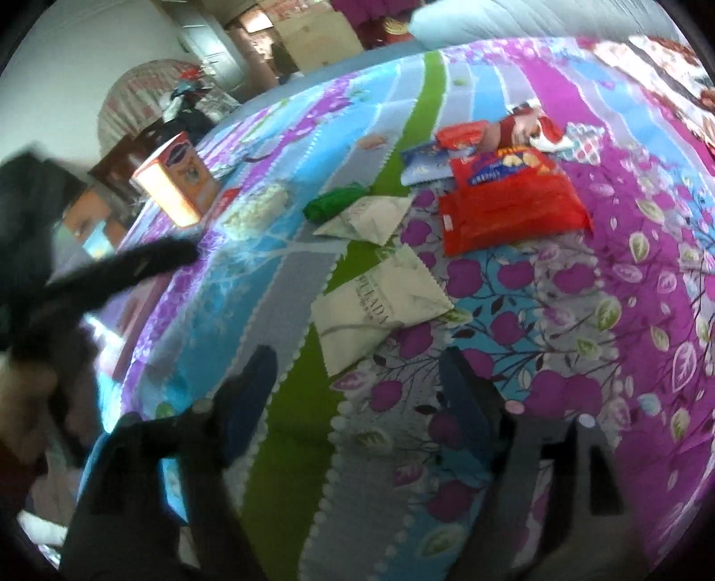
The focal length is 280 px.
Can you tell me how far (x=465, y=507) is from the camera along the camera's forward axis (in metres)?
0.087

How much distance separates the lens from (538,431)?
0.067 metres

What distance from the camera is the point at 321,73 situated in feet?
2.619

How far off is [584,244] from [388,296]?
5.36 inches

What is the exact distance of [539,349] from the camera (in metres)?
0.114

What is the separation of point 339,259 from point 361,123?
0.262 m

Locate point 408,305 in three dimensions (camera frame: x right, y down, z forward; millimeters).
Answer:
(32, 12, 152)

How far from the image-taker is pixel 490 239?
0.155 m

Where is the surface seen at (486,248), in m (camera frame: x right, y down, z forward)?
(0.086, -0.023, 0.160)

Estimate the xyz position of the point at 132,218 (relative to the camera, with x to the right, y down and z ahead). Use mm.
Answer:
(-1247, -373, 1163)

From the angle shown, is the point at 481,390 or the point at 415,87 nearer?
the point at 481,390

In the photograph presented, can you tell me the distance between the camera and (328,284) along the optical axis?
20.0cm

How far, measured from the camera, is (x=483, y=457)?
0.234 ft

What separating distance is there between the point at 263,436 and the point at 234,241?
0.708ft

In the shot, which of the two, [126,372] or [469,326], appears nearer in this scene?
[469,326]

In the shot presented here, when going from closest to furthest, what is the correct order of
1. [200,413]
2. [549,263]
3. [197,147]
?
[200,413] < [549,263] < [197,147]

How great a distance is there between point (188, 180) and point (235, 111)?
46.80 inches

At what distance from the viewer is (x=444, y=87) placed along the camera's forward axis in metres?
0.336

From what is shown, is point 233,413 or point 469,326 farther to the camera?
point 469,326

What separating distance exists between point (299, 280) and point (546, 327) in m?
0.177

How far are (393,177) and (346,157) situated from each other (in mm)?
94

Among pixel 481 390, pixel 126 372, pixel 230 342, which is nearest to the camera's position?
pixel 481 390

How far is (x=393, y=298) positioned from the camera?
0.158m
